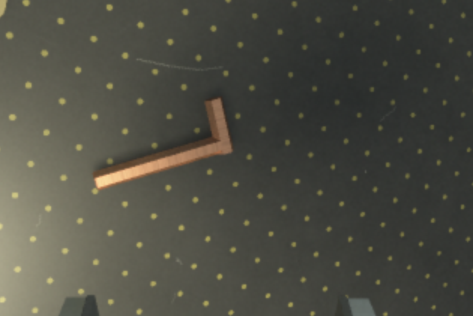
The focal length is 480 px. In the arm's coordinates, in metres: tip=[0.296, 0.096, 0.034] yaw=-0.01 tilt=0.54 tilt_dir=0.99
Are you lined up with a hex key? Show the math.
Hex key: pixel (176, 154)
Going straight down, the gripper lands at: (150, 207)
Offset right in the image ≈ 0.012 m
Offset up in the image ≈ 0.027 m
Image right, in the arm's axes = (cos(yaw), sin(yaw)) = (cos(-0.01), sin(-0.01)) = (1.000, -0.010)
Image up, in the arm's axes = (-sin(yaw), cos(yaw)) = (0.010, 1.000)
Move = offset right × image right + offset up × image up = 0.012 × (1.000, -0.010) + 0.027 × (0.010, 1.000) = (0.012, 0.027) m
Target = tip + move = (0.296, 0.096) + (0.012, 0.027) = (0.308, 0.123) m
Distance to move = √(0.012² + 0.027²) = 0.030 m
Lined up (within 0.02 m)? 0.030 ≥ 0.02, so no
